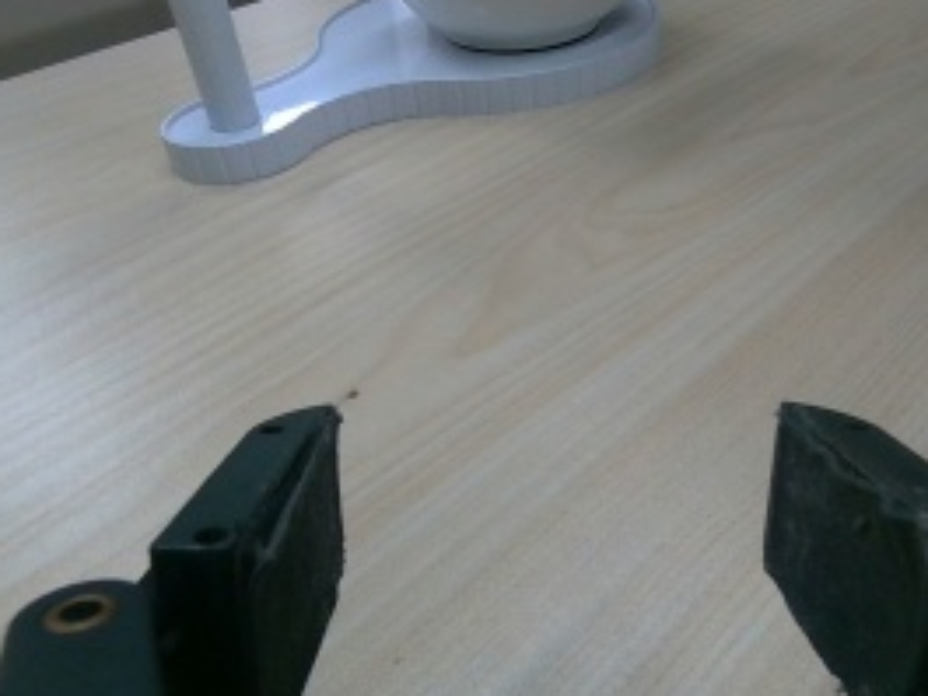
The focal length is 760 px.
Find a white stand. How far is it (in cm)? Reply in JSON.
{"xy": [386, 75], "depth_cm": 32.0}
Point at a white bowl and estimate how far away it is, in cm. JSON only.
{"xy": [495, 26], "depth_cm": 31.4}
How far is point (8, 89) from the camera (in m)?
0.39
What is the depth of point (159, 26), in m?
1.45
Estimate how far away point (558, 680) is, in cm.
13.8
